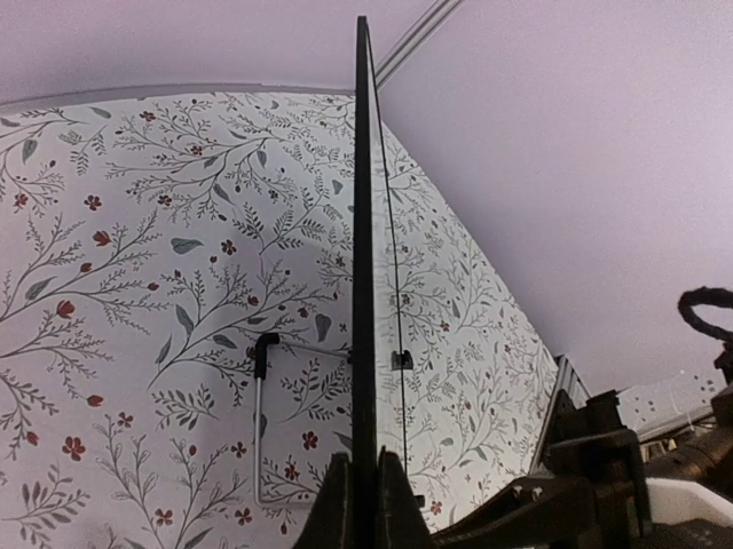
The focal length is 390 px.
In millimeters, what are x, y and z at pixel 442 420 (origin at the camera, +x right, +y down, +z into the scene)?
(95, 180, 436)

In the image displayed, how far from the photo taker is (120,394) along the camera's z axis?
24.0 centimetres

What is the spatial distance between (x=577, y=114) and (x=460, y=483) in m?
0.632

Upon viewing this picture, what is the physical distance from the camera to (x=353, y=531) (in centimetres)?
6.8

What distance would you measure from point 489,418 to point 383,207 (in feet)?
1.133

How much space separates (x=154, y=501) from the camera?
0.214 metres

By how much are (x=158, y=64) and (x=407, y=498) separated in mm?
524

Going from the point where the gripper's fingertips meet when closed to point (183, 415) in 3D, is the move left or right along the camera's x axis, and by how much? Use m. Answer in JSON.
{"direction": "left", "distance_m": 0.138}

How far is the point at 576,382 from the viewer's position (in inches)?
29.11

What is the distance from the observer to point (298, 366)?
355 millimetres

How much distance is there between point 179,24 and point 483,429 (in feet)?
2.097

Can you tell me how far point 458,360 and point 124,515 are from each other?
435 millimetres

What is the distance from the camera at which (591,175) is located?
2.046 feet

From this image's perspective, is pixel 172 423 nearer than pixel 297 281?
Yes

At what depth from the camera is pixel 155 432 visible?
0.242 metres

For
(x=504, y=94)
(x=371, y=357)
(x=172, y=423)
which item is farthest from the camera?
(x=504, y=94)

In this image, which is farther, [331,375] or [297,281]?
[297,281]

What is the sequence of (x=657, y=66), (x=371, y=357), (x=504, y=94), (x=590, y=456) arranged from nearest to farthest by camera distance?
(x=371, y=357)
(x=590, y=456)
(x=657, y=66)
(x=504, y=94)

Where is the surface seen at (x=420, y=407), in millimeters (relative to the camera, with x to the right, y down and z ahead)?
(66, 159, 425)

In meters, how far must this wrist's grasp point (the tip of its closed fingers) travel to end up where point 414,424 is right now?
0.338

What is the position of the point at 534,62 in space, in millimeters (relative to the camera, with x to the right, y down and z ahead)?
(319, -387, 611)

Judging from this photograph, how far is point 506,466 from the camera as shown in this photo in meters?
0.465

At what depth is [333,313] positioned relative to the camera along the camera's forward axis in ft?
1.372

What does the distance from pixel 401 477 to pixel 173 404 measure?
9.73 inches

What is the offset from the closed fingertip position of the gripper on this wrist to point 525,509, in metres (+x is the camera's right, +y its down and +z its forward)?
(0.064, 0.044, 0.032)

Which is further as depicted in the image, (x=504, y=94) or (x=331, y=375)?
(x=504, y=94)

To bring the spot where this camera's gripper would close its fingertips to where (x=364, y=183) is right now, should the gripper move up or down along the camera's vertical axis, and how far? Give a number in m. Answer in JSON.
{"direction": "up", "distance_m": 0.081}
